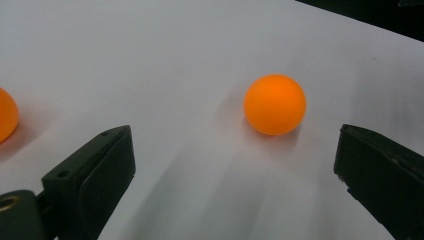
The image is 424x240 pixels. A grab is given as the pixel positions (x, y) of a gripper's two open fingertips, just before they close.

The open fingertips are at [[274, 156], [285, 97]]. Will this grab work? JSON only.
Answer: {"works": true}

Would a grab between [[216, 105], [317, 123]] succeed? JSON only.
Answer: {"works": true}

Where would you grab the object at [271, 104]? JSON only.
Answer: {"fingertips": [[245, 82], [296, 167]]}

